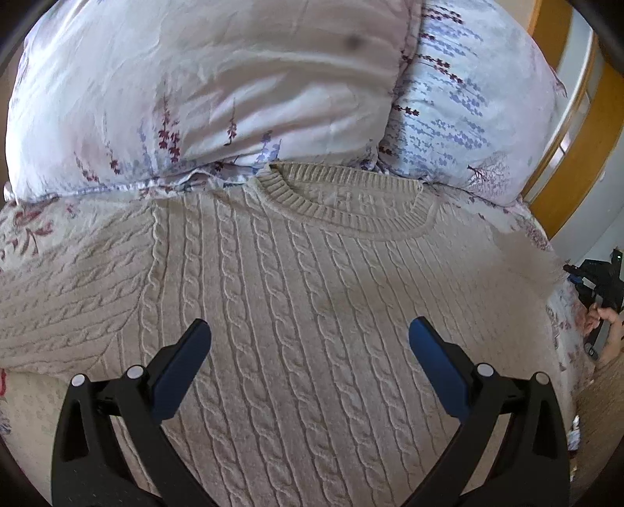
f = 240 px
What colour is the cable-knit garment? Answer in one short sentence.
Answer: The cable-knit garment is beige.
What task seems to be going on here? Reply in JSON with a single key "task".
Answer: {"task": "handling a sweater laid out on a bed, perhaps to fold it"}
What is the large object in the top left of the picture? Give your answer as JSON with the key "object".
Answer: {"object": "pillow"}
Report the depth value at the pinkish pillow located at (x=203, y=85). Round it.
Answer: about 0.14 m
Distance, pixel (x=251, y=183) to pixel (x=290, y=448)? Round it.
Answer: about 0.21 m
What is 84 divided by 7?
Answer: It's 12.
